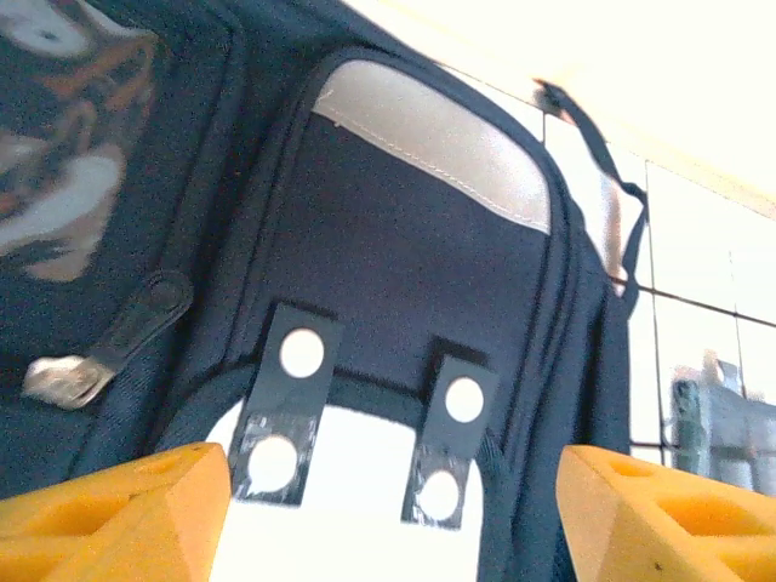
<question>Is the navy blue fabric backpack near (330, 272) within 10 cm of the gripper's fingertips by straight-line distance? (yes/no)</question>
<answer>Yes.</answer>
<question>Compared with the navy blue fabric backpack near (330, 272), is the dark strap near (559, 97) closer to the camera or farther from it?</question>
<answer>farther</answer>
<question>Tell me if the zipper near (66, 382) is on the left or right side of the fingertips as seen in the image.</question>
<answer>left</answer>
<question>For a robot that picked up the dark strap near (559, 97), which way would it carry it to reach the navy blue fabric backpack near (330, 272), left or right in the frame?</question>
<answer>left</answer>
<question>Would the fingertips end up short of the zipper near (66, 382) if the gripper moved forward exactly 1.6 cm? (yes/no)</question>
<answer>Yes.</answer>
